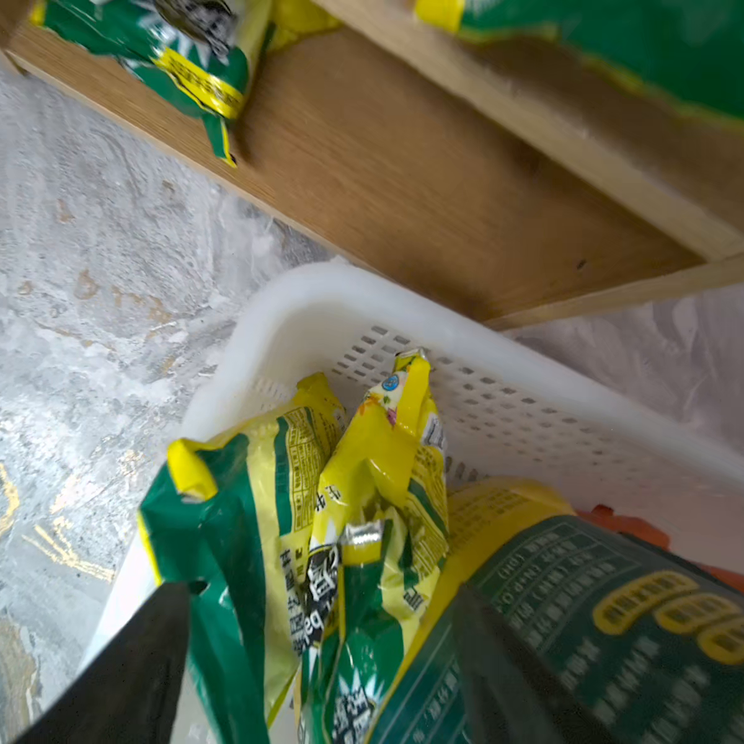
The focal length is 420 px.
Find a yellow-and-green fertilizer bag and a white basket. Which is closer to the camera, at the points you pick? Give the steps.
Yellow-and-green fertilizer bag: at (379, 528), depth ≈ 15.5 cm
White basket: at (532, 420), depth ≈ 20.5 cm
Compare the depths: 15.5 < 20.5
Closer: yellow-and-green fertilizer bag
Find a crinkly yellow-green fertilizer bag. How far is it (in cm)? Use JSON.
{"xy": [230, 500], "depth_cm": 15.0}
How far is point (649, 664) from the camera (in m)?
0.11
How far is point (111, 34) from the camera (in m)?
0.20
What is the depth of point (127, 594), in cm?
14.5
